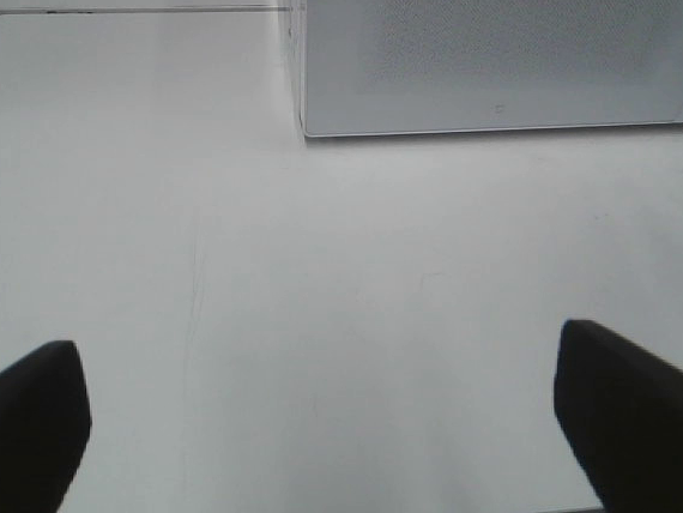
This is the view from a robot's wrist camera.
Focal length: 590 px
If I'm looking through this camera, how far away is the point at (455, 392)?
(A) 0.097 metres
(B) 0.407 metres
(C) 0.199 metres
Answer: B
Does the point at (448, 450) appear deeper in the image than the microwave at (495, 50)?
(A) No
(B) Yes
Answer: A
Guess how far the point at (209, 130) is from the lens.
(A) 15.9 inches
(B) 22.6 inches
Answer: B
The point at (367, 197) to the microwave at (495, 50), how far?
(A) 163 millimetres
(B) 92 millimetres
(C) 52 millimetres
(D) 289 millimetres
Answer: A
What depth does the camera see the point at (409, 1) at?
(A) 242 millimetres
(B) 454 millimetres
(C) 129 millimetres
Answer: B
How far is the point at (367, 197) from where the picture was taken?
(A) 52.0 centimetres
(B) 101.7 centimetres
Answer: A
